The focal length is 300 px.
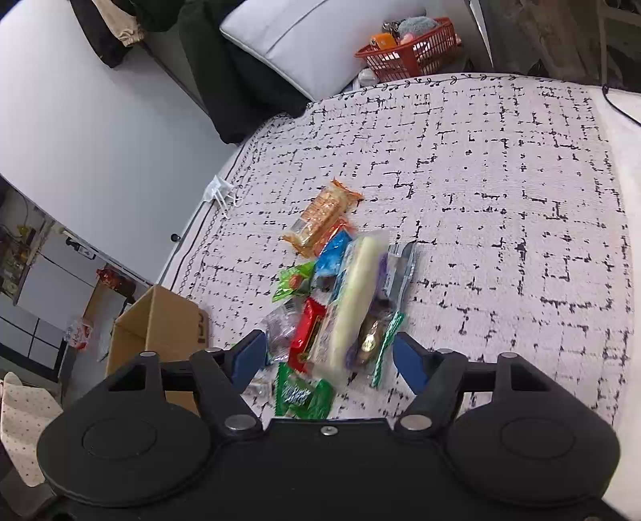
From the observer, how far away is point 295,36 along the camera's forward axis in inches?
17.36

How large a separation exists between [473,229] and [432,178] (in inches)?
3.33

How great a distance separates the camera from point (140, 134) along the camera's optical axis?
3.743 feet

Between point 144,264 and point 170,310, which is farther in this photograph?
point 144,264

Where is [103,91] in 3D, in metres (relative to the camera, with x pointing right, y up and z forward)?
(-1.055, 0.808, 0.920)

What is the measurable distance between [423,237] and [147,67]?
1598 millimetres

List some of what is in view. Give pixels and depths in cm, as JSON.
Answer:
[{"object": "red basket", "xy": [409, 52], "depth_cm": 38.1}, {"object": "cream pack", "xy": [355, 297], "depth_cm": 22.8}]

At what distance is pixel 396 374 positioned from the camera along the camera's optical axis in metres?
0.227

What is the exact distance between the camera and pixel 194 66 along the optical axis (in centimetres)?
49.7

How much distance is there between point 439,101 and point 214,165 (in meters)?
1.440

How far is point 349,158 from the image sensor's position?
39.6 cm

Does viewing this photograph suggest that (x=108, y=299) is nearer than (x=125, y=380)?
No

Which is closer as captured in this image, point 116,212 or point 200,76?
point 200,76

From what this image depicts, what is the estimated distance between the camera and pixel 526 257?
0.214 m

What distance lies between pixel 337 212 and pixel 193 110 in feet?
4.768

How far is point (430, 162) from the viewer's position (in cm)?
32.0

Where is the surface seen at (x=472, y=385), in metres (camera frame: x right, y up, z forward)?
(0.045, -0.038, 0.079)

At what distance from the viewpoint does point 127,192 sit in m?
1.154
